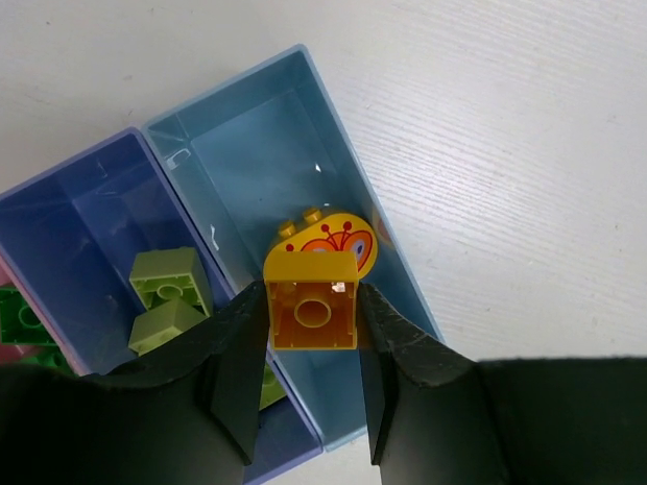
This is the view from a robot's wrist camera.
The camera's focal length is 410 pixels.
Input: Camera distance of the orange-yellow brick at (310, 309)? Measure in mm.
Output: 145 mm
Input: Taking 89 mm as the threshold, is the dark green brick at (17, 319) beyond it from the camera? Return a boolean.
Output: True
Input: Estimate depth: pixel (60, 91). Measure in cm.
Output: 22.3 cm
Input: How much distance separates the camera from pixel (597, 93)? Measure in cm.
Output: 25.0 cm
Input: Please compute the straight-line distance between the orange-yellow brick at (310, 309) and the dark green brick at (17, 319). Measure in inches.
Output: 6.9 in
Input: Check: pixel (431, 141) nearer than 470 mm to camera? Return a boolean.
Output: True
